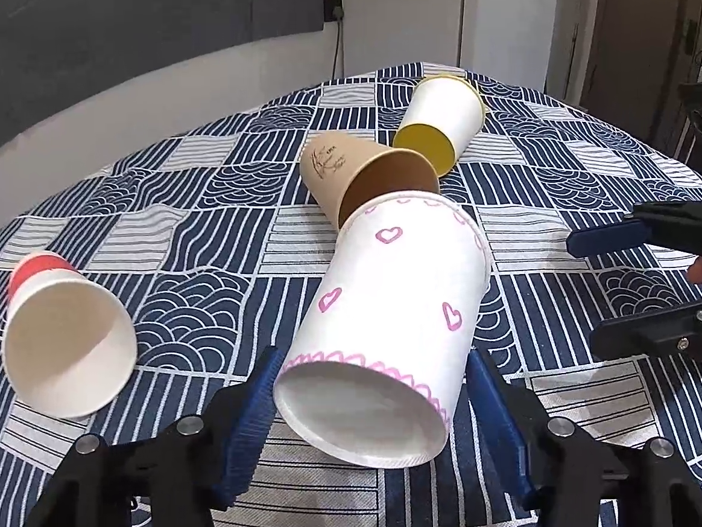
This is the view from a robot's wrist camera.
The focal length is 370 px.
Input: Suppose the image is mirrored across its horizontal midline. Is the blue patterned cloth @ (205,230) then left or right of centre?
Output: left
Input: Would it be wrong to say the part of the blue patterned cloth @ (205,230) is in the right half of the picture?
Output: yes
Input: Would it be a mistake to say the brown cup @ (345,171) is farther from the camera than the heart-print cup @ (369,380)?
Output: no
